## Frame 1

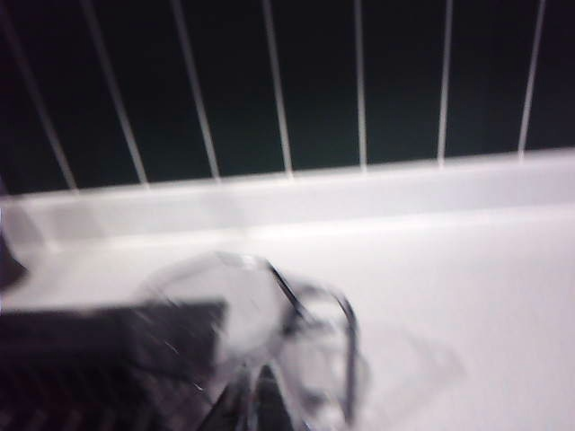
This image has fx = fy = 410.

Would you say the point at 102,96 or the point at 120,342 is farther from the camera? the point at 102,96
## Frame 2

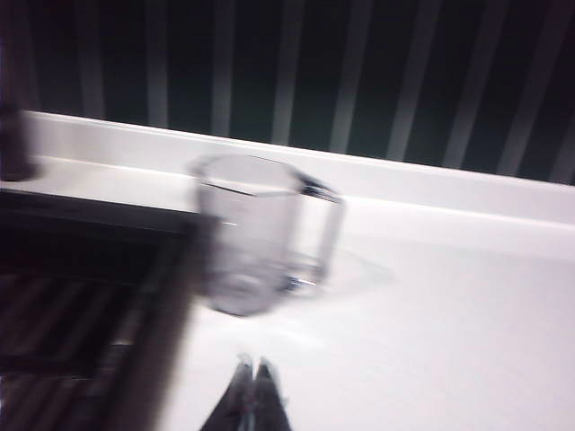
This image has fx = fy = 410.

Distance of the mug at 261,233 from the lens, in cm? about 27.7 centimeters
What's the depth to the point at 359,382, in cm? about 26.2 centimeters
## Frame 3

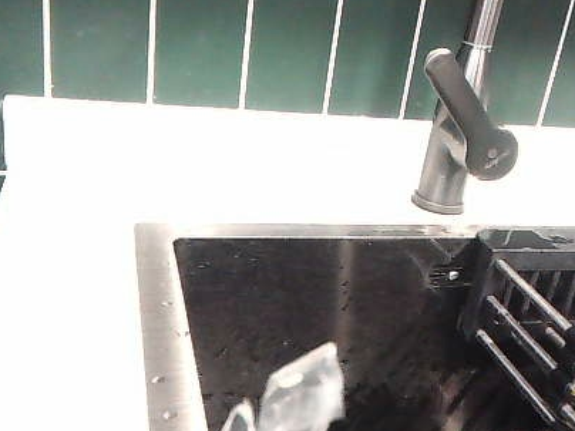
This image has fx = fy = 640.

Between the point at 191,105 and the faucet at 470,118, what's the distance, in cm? about 23.3 centimeters
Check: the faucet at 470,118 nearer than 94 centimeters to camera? yes
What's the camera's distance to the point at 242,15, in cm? about 52.5 centimeters
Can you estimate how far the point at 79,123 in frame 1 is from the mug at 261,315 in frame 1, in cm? about 26.1 centimeters
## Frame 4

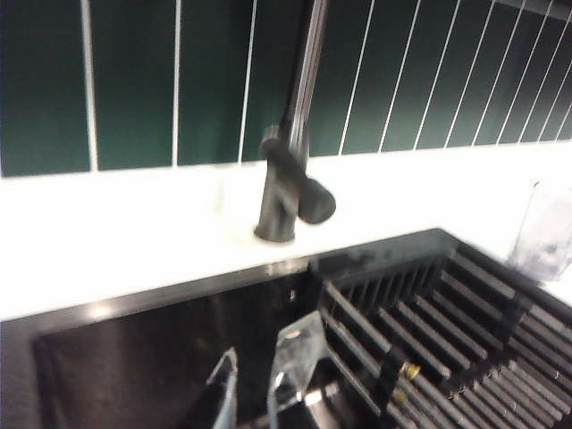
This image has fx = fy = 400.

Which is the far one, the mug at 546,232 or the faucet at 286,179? the mug
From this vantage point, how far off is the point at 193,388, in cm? about 38.9 centimeters
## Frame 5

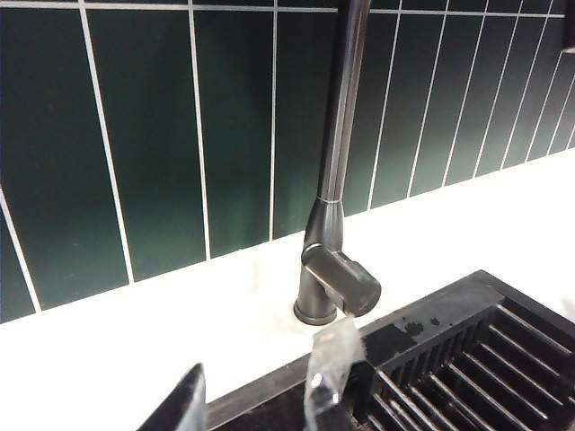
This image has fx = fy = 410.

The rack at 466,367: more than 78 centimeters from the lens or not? no
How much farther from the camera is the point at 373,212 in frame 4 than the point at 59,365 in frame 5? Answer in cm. 18.8 centimeters
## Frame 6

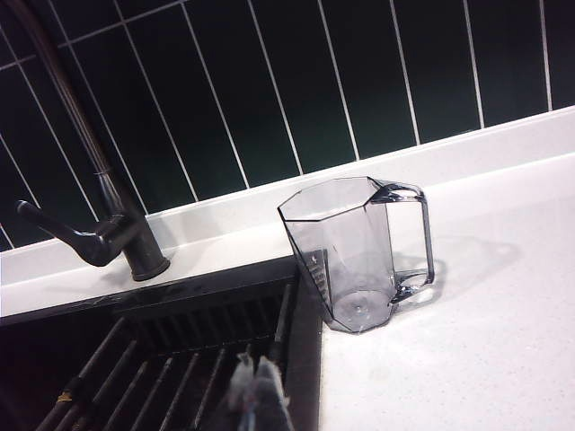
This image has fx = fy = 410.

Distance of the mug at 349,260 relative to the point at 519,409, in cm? about 12.6 centimeters
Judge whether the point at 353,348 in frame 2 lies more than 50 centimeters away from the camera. no
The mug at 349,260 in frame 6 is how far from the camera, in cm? about 28.3 centimeters
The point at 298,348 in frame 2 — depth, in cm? about 28.1 centimeters
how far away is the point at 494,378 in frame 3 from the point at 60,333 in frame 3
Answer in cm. about 37.9 centimeters
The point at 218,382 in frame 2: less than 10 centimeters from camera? no
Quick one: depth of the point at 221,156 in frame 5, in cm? about 38.3 centimeters
